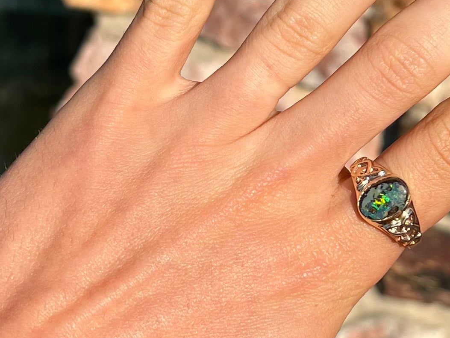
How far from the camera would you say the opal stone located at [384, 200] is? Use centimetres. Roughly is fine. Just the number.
26
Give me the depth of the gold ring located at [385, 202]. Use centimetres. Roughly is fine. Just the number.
26
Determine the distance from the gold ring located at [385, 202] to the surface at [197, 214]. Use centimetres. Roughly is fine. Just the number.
4
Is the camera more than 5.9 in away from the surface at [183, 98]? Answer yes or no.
yes
